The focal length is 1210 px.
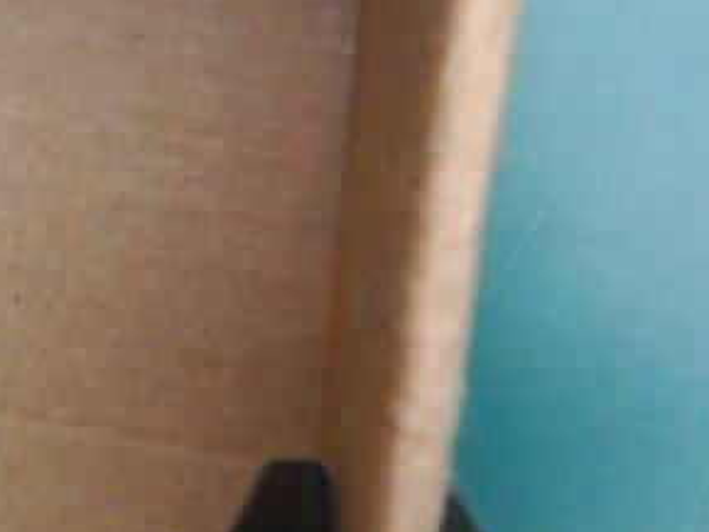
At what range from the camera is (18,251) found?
0.551 feet

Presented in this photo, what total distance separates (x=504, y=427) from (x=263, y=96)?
6.1cm

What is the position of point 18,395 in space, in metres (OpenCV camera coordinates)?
(-0.047, 0.018, 0.171)

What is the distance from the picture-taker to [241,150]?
0.540 feet

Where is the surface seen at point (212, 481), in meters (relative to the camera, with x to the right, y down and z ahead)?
(-0.020, 0.031, 0.172)

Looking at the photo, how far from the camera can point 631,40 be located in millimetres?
175

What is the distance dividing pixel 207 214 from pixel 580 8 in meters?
0.06

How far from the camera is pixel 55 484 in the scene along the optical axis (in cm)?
17.3

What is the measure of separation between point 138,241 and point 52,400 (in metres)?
0.03

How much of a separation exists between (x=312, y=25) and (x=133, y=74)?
0.03 m

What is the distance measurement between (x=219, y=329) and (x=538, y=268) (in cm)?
4.8

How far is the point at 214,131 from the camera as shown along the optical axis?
164 millimetres

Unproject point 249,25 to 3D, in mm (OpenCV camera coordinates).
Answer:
(-14, -32, 162)

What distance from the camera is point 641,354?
0.18 m

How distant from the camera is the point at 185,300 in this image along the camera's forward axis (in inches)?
6.62

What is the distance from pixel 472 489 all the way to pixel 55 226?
0.07 metres

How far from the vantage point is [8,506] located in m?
0.17

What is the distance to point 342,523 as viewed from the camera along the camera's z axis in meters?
0.10
